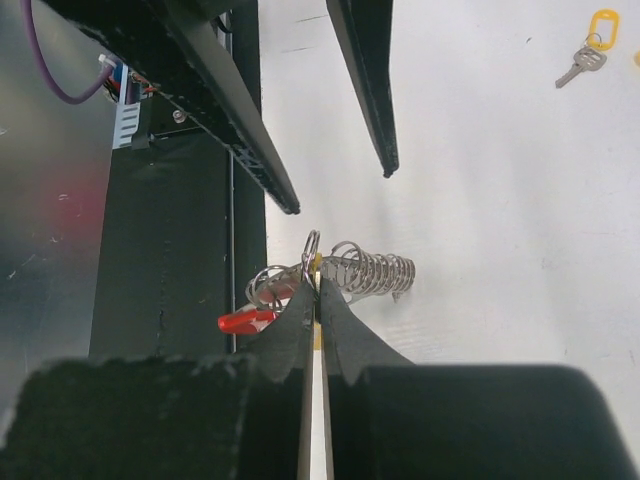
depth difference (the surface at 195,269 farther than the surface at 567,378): 32.2 centimeters
